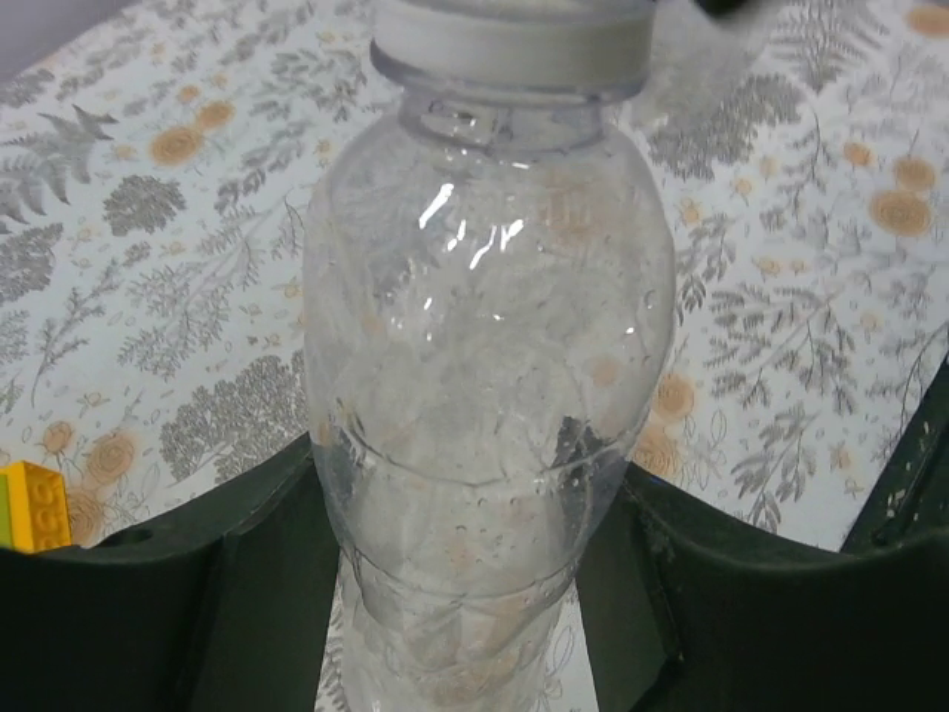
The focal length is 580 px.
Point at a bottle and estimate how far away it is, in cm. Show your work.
Location: (490, 270)
Edge pixels: (306, 356), (665, 356)
Apparent span = 665 − 306 = 359 px
Actual span ≈ 22.3 cm
Depth = focal length × actual span / apparent span = 580 × 22.3 / 359 = 36.0 cm
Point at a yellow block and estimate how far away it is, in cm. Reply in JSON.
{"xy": [34, 488], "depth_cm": 30.9}
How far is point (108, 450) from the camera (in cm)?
34.3
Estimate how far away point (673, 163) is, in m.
0.42
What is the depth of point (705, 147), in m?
0.43
